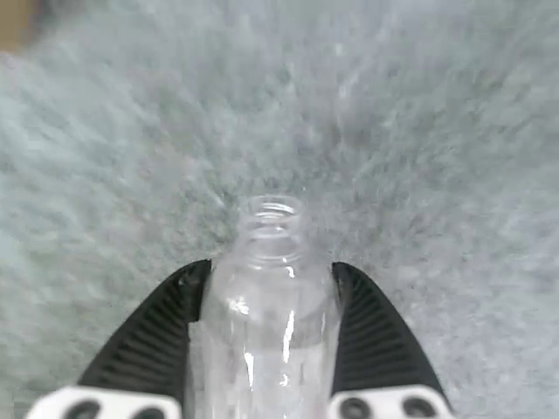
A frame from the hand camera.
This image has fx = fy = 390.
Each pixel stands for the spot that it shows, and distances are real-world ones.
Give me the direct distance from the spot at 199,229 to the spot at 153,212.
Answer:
2.0 cm
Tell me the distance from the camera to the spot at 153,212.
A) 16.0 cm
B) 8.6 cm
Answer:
A
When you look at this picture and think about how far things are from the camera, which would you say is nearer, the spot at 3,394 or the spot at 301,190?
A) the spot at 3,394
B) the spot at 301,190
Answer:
B
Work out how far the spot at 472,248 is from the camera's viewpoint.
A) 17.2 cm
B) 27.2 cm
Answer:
A
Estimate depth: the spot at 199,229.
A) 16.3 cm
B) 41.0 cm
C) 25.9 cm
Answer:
A
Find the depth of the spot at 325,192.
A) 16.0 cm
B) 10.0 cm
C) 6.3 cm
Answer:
A
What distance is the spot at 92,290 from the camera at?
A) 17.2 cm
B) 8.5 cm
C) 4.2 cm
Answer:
A
